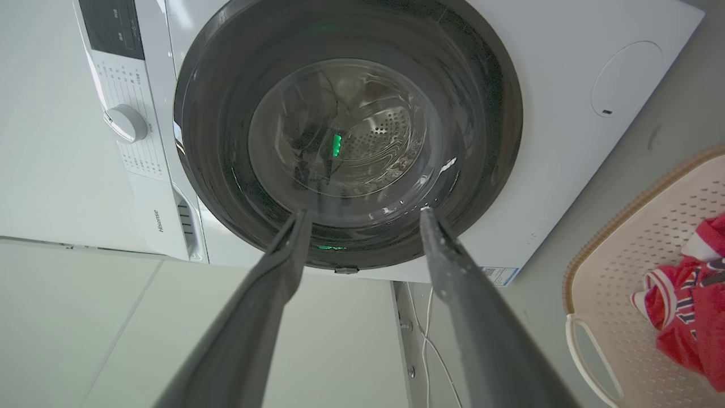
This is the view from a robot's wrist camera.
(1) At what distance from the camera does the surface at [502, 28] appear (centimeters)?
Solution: About 35.6 cm.
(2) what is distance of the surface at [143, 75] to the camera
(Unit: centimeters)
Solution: It's about 37.7 cm away.
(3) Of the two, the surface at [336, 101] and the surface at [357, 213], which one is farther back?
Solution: The farther one is the surface at [357, 213].
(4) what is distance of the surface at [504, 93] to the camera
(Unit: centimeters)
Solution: That's 35.9 cm.
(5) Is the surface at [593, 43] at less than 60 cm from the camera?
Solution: yes
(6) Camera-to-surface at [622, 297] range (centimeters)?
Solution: The camera is 40.7 cm from the surface at [622, 297].
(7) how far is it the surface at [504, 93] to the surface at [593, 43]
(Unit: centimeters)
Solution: Estimated: 17.0 cm.
